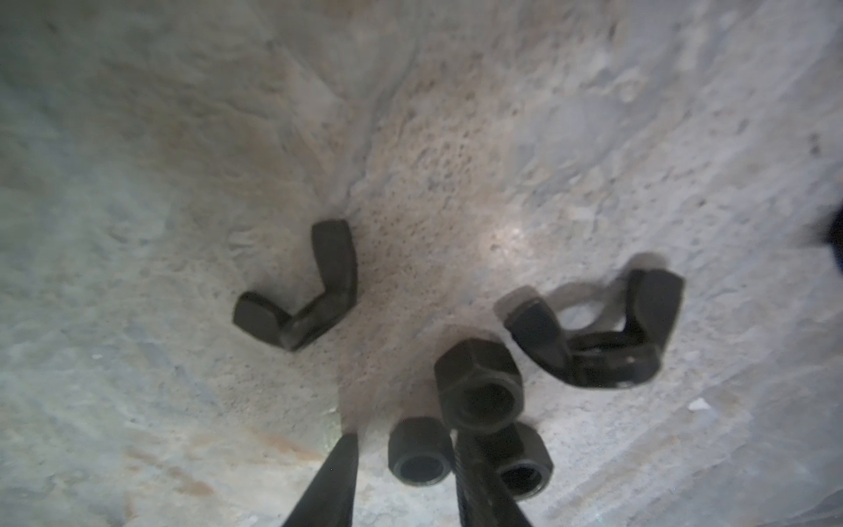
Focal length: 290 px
- claw tip to the hex nut at (478, 376) distance (centimetres): 4.0
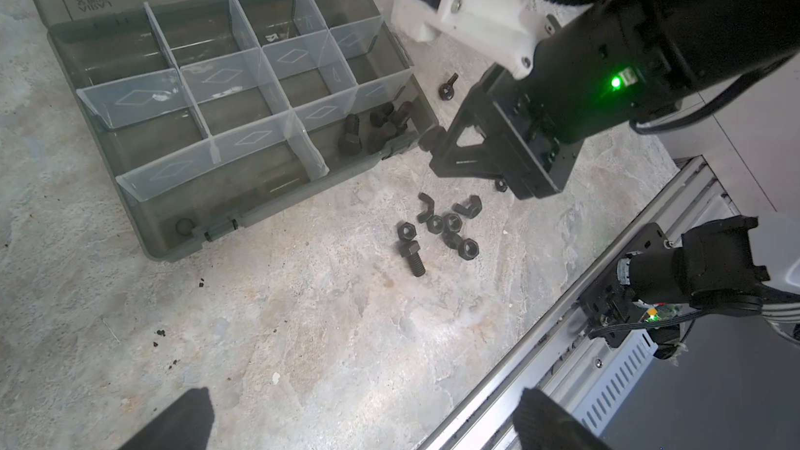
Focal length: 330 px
- claw tip to the screw at (446, 91) distance (centimetres): 40.3
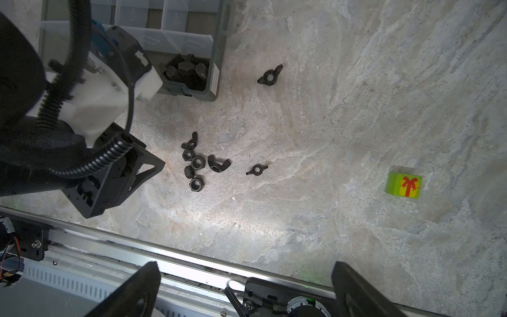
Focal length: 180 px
- claw tip to the white label at (215, 68) distance (centimetres): 24.7
